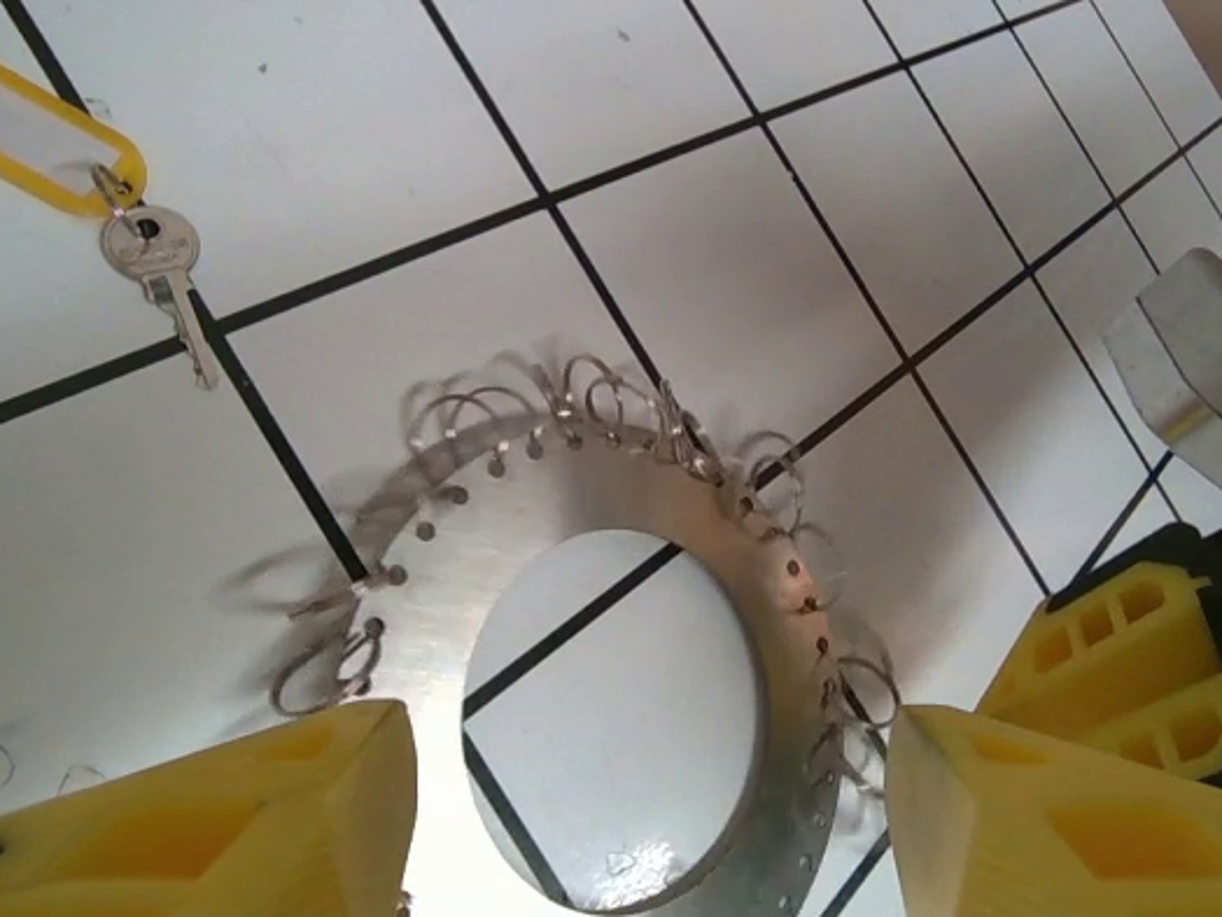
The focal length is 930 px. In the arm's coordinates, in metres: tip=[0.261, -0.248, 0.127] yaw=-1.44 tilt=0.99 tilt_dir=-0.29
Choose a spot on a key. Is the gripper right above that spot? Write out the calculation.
Key: pixel (157, 267)
Going straight down, the gripper lands at: (336, 777)
Offset right in the image ≈ -0.052 m
Offset up in the image ≈ 0.101 m
Image right, in the arm's axes = (cos(yaw), sin(yaw)) = (cos(-1.44), sin(-1.44)) = (0.130, -0.991)
Image up, in the arm's axes = (-sin(yaw), cos(yaw)) = (0.991, 0.130)
Move = offset right × image right + offset up × image up = -0.052 × (0.130, -0.991) + 0.101 × (0.991, 0.130) = (0.093, 0.065) m
New position = tip + move = (0.261, -0.248) + (0.093, 0.065) = (0.354, -0.183) m
Distance to move = √(0.093² + 0.065²) = 0.113 m
Lined up (within 0.02 m)? 0.113 ≥ 0.02, so no
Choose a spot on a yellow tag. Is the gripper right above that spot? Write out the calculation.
Yellow tag: pixel (1, 122)
Going straight down, the gripper lands at: (336, 777)
Offset right in the image ≈ -0.087 m
Offset up in the image ≈ 0.124 m
Image right, in the arm's axes = (cos(yaw), sin(yaw)) = (cos(-1.44), sin(-1.44)) = (0.130, -0.991)
Image up, in the arm's axes = (-sin(yaw), cos(yaw)) = (0.991, 0.130)
Move = offset right × image right + offset up × image up = -0.087 × (0.130, -0.991) + 0.124 × (0.991, 0.130) = (0.112, 0.102) m
New position = tip + move = (0.261, -0.248) + (0.112, 0.102) = (0.373, -0.146) m
Distance to move = √(0.112² + 0.102²) = 0.151 m
Lined up (within 0.02 m)? 0.151 ≥ 0.02, so no
